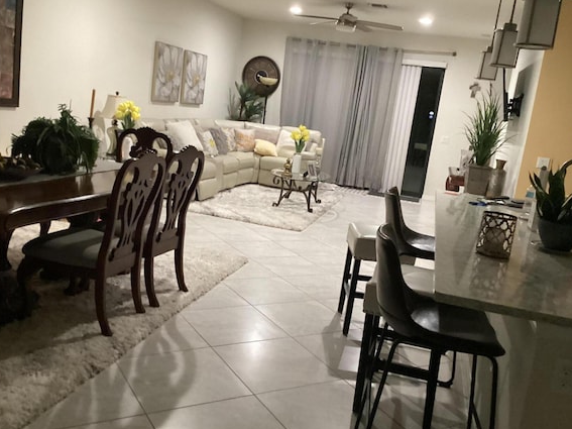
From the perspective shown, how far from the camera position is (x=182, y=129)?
6.58 meters

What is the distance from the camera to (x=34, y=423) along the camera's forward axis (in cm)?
194

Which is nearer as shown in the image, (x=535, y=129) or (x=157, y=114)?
(x=535, y=129)

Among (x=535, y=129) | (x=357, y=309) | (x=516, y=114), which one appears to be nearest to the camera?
(x=357, y=309)

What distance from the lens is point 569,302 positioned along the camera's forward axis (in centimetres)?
147

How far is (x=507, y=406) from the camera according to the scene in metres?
1.77

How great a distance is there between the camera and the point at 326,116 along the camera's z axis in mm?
8886

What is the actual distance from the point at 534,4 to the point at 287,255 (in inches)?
112

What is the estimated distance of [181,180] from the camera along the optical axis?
306 centimetres

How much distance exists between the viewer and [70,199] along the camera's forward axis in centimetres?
253

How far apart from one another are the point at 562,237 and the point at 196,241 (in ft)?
10.4

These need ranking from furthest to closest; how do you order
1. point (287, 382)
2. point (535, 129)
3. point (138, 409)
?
point (535, 129), point (287, 382), point (138, 409)

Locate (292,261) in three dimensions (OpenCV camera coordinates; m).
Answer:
(0.05, 0.40, 4.46)

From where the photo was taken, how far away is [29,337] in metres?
2.52

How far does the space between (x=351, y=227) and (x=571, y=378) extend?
187 cm

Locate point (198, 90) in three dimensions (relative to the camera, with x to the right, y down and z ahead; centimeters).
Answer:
(-132, -186, 777)

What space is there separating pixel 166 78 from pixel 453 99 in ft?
15.0

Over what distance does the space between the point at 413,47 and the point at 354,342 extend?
664 centimetres

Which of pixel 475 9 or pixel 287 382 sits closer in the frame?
pixel 287 382

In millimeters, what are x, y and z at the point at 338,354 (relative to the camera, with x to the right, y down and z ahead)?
(285, 764, 2858)

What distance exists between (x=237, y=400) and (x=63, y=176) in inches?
66.2

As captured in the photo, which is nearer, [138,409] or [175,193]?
[138,409]

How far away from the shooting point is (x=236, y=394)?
92.3 inches
